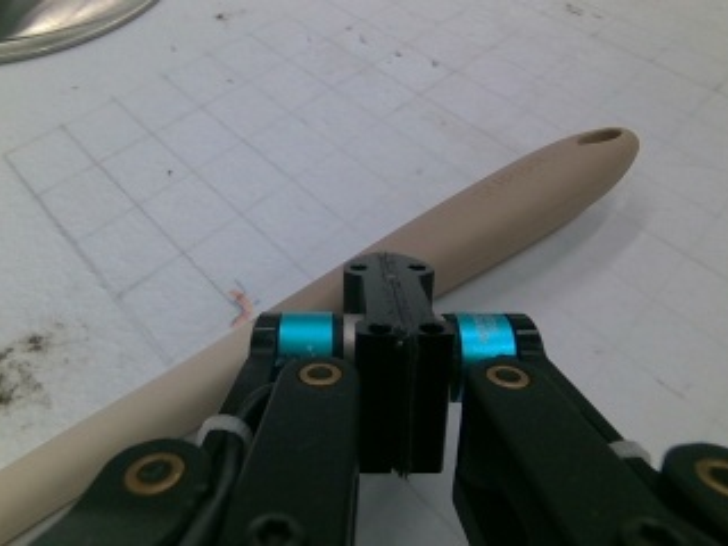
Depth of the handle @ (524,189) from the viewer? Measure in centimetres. 12.2 cm
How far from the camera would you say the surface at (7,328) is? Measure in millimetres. 115 mm
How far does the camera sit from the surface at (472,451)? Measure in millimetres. 67 mm
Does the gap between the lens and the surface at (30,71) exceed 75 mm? yes
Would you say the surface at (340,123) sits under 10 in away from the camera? yes
